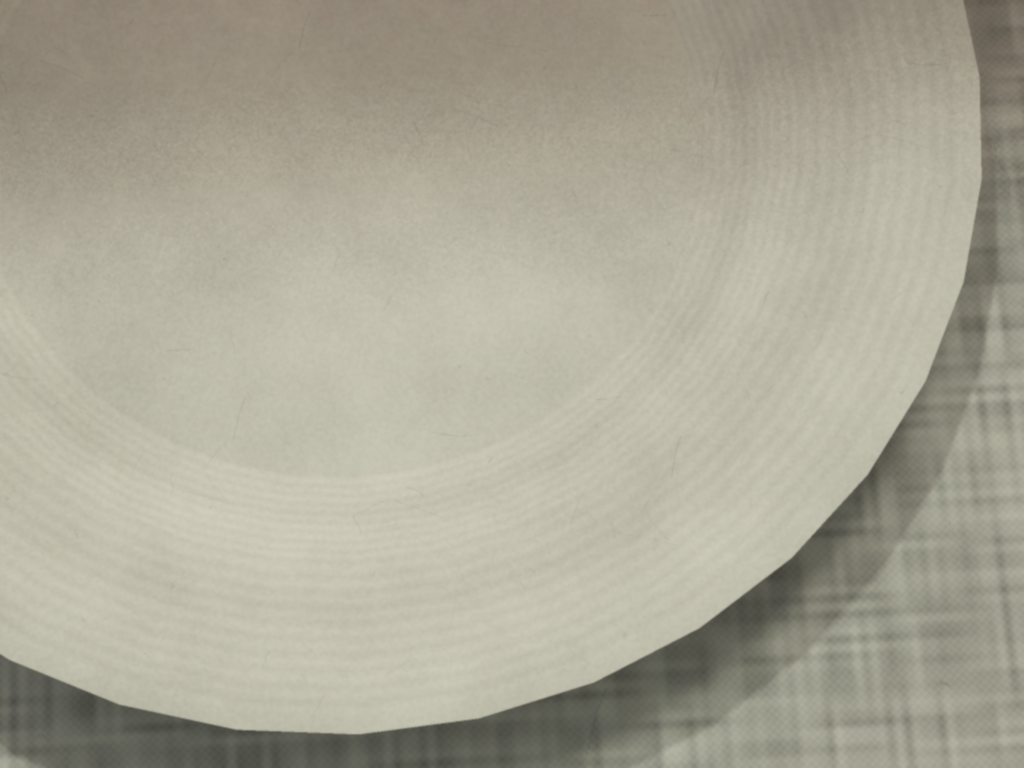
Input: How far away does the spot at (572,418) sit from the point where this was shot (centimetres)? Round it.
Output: ~50 centimeters
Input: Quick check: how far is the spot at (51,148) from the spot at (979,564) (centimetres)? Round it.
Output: ~17 centimeters
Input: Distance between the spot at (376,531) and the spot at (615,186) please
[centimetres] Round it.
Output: ~8 centimeters
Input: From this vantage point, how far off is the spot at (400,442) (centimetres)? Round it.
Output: ~50 centimeters
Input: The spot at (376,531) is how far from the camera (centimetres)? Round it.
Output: ~49 centimeters
